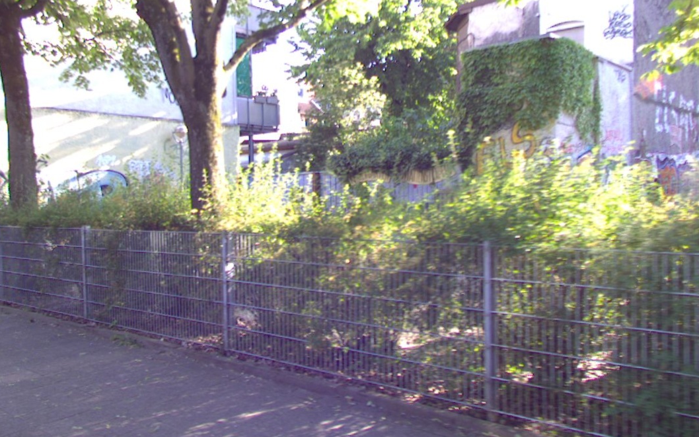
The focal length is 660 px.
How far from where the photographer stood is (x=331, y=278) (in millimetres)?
5026

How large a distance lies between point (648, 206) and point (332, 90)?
20.9m

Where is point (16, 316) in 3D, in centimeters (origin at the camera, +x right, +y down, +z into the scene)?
(-420, 120, 807)

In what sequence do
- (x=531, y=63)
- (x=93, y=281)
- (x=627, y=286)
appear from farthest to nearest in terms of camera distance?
(x=531, y=63) > (x=93, y=281) > (x=627, y=286)

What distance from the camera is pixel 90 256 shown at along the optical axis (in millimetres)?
7330

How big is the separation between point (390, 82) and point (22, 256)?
20359mm

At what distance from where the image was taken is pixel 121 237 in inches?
271

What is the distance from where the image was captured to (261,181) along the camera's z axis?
19.9 feet

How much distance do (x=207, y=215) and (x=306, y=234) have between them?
1308mm

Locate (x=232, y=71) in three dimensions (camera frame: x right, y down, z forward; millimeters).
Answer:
(-1284, -1567, 7128)

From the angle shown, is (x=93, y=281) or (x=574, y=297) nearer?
(x=574, y=297)

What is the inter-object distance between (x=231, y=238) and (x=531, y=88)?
11180 millimetres

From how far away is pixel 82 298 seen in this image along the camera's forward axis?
8669 millimetres

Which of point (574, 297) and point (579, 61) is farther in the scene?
point (579, 61)

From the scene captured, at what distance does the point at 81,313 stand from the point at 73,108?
11.9 meters

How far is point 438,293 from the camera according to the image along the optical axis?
14.8ft

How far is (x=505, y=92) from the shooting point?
15.4 meters

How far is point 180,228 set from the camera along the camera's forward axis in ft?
23.3

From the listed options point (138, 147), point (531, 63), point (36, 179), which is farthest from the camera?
point (138, 147)

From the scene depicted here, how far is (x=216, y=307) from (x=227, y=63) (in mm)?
2536

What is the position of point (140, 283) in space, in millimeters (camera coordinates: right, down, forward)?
(-2207, 671, 6826)

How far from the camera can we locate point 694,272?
3.57m

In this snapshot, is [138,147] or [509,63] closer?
[509,63]
